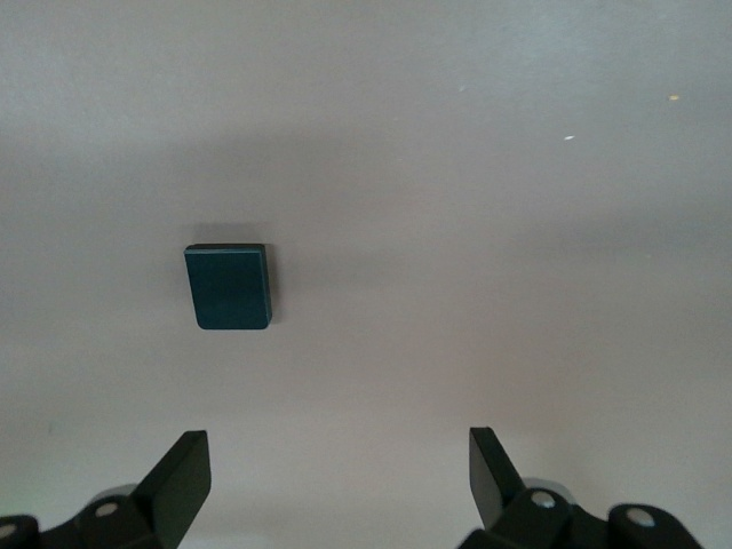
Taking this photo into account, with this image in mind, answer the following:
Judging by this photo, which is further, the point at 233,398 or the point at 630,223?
the point at 233,398

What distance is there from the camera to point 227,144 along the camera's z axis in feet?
1.24

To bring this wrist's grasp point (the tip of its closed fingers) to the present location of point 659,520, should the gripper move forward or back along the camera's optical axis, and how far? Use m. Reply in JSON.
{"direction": "back", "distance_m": 0.072}

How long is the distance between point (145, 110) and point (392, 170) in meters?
0.21

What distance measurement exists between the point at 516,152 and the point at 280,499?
47.3 cm

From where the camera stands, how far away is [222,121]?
371mm

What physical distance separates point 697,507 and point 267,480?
20.19 inches

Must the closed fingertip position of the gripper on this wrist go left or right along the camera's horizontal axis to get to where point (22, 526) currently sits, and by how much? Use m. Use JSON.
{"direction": "left", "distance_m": 0.065}

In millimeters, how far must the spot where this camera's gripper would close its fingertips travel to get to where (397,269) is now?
265

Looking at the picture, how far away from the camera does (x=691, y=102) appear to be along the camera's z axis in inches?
13.91

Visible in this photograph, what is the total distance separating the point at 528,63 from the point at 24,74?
409 millimetres

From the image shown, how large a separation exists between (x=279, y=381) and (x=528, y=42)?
0.39 m

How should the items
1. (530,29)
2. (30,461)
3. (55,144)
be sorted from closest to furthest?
1. (530,29)
2. (55,144)
3. (30,461)

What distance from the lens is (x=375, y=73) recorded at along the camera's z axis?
0.35 m

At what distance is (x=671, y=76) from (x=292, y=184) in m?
0.32

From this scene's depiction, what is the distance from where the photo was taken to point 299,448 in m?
0.51

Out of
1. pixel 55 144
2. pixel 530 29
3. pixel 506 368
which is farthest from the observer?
pixel 506 368

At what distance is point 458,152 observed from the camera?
375 mm

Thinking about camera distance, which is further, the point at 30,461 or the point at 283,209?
the point at 30,461

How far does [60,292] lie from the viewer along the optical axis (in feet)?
1.43

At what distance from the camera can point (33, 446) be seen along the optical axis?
517 mm

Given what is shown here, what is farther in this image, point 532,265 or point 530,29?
point 532,265

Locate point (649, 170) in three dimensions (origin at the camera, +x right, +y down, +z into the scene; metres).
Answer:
(0.240, -0.090, 0.375)

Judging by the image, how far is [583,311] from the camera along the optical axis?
42.8 centimetres

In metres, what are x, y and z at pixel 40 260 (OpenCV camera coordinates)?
(-0.317, -0.016, 0.424)

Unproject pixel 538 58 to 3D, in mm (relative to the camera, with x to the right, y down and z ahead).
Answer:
(133, -171, 345)

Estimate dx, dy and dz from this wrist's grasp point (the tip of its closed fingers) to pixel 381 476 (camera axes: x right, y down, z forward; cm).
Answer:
(2.6, 17.6, 35.5)
